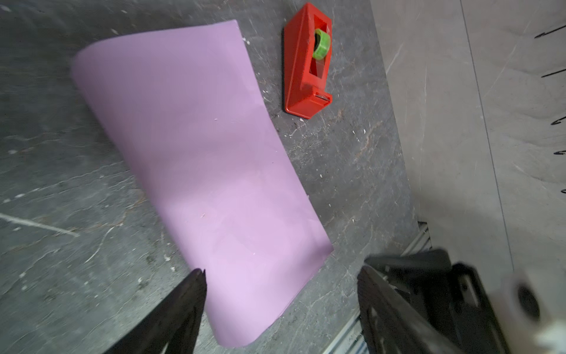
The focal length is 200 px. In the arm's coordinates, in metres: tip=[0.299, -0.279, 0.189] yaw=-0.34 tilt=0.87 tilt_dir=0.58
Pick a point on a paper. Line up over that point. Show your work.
Paper: pixel (196, 160)
Where the gripper would land: (214, 248)
Error right in the image ≈ -0.020 m
Error up in the image ≈ 0.072 m
Image right, in the arm's axes = (cos(yaw), sin(yaw)) = (cos(-0.34), sin(-0.34)) = (0.943, -0.333)
Image up, in the arm's axes = (-sin(yaw), cos(yaw)) = (0.333, 0.943)
Move = error right × image right + error up × image up = -0.020 × (0.943, -0.333) + 0.072 × (0.333, 0.943) = (0.005, 0.075) m
Target = tip + move = (0.299, -0.279) + (0.005, 0.075) = (0.304, -0.204) m
Length of the move = √(0.005² + 0.075²) = 0.075 m
Lined up before moving (within 0.02 m)? 0.075 ≥ 0.02, so no
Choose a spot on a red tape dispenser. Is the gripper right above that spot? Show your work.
Red tape dispenser: pixel (307, 61)
Where the gripper would land: (214, 248)
Error right in the image ≈ 0.134 m
Error up in the image ≈ 0.242 m
Image right, in the arm's axes = (cos(yaw), sin(yaw)) = (cos(-0.34), sin(-0.34)) = (0.943, -0.333)
Image up, in the arm's axes = (-sin(yaw), cos(yaw)) = (0.333, 0.943)
Move = error right × image right + error up × image up = 0.134 × (0.943, -0.333) + 0.242 × (0.333, 0.943) = (0.207, 0.184) m
Target = tip + move = (0.299, -0.279) + (0.207, 0.184) = (0.506, -0.095) m
Length of the move = √(0.207² + 0.184²) = 0.277 m
Lined up (within 0.02 m)? 0.277 ≥ 0.02, so no
